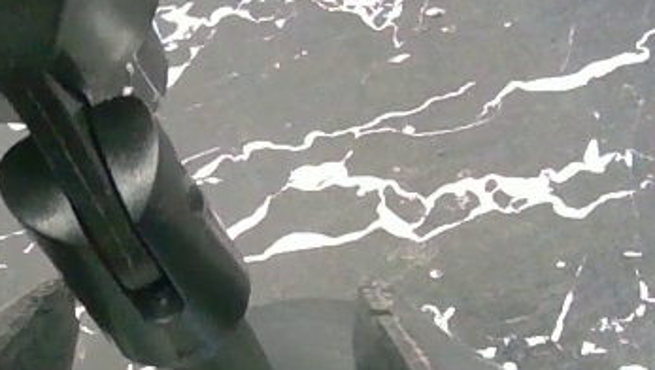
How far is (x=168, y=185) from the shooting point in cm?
11.5

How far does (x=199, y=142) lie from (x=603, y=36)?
15.9 cm

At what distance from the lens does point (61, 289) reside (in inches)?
5.38

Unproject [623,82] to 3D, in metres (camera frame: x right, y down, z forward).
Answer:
(0.106, -0.037, 0.307)

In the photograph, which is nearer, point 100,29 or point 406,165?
point 100,29

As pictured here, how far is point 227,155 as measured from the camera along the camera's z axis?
312 mm

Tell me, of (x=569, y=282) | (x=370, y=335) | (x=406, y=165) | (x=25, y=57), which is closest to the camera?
(x=25, y=57)

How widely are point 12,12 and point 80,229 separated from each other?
1.53 inches

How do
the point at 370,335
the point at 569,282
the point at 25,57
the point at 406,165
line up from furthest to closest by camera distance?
the point at 406,165 → the point at 569,282 → the point at 370,335 → the point at 25,57

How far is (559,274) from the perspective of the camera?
26.4 centimetres

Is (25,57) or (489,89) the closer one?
(25,57)

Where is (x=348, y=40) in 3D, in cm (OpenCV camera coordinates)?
(0.8, -5.9, 33.9)

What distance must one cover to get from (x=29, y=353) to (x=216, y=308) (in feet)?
0.106

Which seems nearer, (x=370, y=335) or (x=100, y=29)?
(x=100, y=29)

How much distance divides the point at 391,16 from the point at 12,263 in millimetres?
181

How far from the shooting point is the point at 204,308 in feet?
0.436

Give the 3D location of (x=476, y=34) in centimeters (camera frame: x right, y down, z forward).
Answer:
(5.8, -5.9, 33.1)

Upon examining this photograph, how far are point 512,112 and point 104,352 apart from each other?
0.168 metres

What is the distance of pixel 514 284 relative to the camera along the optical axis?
265mm

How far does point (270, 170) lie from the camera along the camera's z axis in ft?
1.001

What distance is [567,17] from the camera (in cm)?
32.9

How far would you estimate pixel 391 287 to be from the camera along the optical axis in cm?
27.0

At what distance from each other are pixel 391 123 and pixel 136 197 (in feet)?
0.678
